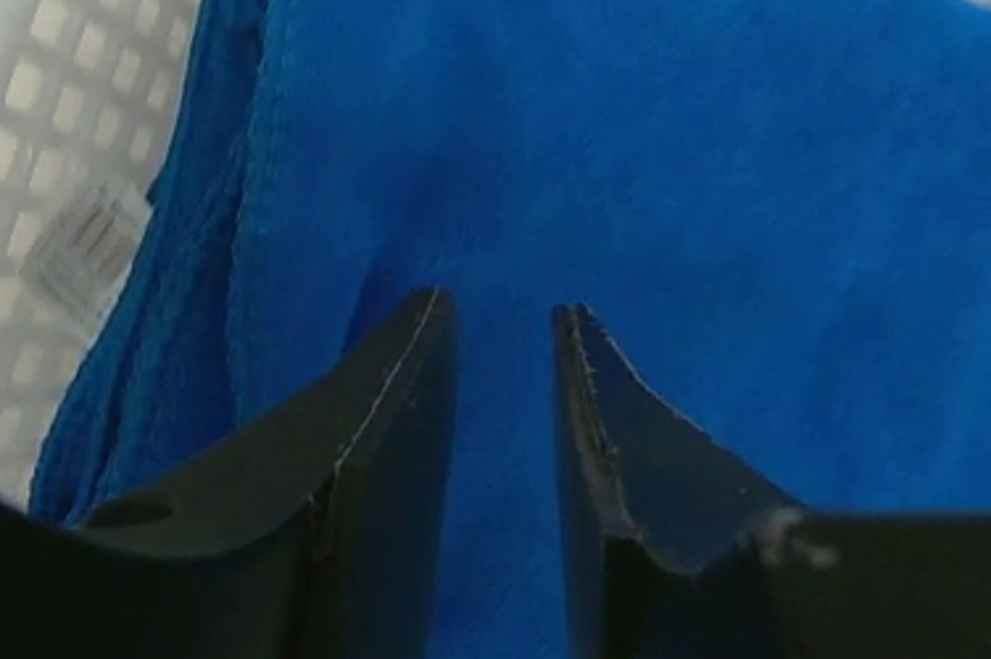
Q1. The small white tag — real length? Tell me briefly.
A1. About 26 mm, I think.

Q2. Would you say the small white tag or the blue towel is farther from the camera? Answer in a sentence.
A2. The blue towel is further.

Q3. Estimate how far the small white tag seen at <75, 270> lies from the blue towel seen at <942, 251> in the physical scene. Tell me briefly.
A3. About 167 mm, straight-line.

